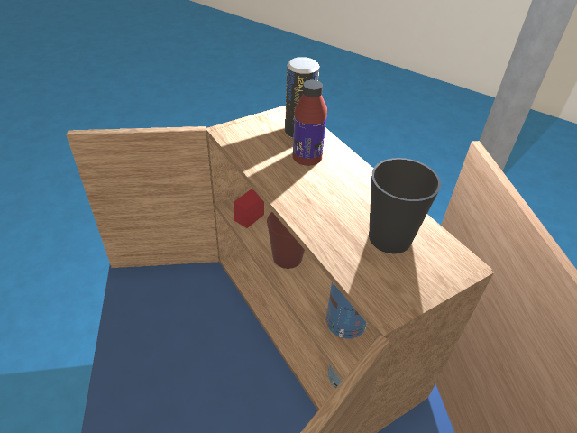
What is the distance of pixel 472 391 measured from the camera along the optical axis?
1213mm

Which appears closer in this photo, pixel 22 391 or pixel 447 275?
pixel 447 275

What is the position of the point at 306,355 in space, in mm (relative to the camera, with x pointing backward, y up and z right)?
(-928, -274, 35)

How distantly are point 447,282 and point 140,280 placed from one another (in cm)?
70.2

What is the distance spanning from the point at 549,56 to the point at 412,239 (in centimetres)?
167.4

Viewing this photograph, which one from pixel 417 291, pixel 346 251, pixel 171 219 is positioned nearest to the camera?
pixel 417 291

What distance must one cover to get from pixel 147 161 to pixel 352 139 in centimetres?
182.5

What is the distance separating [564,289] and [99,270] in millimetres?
1597

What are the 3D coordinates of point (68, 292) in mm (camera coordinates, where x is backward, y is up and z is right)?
(-1769, -286, -827)

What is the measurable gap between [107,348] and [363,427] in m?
0.52

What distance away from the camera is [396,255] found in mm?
651

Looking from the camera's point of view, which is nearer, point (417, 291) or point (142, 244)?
point (417, 291)

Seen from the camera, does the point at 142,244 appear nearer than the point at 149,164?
No

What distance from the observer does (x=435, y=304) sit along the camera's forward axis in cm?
59.3

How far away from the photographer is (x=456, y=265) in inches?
25.28

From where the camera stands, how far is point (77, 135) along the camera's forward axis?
0.84m

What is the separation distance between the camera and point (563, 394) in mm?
875

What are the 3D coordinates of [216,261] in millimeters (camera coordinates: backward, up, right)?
(-1105, -105, -168)

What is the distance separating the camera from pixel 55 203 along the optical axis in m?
2.12

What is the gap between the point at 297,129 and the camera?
75.5 centimetres

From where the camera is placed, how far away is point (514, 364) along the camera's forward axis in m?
1.02

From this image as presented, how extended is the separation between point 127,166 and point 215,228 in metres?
0.23

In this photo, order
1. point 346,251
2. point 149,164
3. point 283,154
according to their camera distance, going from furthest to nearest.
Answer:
point 149,164
point 283,154
point 346,251
